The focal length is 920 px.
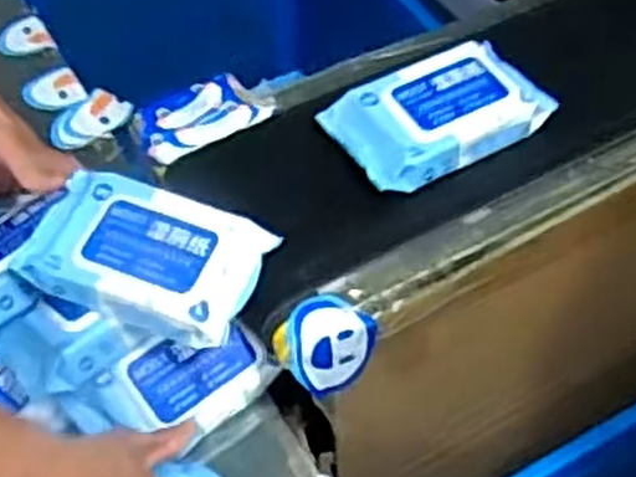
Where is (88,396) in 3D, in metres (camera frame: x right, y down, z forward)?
(-0.178, 0.124, 0.727)

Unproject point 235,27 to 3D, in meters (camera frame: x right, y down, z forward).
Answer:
(-0.148, -0.382, 1.693)

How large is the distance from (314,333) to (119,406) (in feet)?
0.545

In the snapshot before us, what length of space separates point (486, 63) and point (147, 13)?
1.015m

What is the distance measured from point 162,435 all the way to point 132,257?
13.4cm

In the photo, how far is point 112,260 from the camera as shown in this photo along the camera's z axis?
27.61 inches

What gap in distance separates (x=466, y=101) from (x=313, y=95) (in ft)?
0.503

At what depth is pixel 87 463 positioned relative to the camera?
0.610 metres

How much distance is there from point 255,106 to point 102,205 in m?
0.186

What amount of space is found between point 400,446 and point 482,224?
0.997 feet

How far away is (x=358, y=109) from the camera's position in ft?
2.625

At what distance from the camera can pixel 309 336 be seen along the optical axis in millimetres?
701

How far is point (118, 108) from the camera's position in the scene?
38.76 inches

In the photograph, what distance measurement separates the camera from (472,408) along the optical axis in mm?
980

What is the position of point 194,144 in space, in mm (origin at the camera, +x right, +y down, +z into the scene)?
(-109, -83, 824)

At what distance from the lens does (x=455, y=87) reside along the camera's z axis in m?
0.800

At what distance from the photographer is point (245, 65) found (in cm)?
170.8

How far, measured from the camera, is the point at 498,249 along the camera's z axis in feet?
2.477
